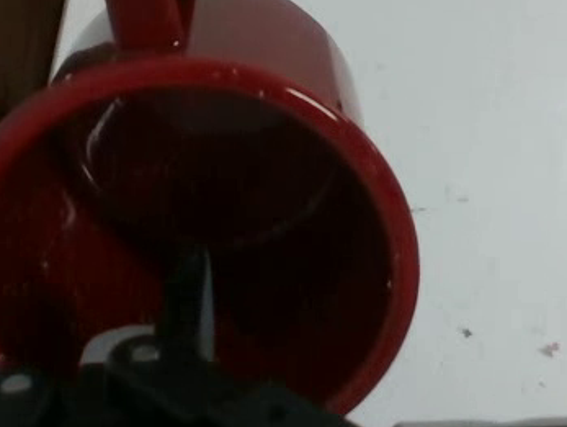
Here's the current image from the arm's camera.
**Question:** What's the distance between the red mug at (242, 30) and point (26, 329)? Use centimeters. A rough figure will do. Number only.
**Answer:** 9

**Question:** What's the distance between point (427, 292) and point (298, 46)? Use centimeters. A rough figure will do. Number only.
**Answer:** 31

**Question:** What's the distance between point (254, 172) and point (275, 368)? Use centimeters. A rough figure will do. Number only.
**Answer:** 7

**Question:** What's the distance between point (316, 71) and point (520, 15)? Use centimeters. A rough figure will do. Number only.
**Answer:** 46

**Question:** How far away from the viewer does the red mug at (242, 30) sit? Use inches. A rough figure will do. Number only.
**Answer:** 8

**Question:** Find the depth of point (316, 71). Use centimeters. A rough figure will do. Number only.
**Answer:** 21

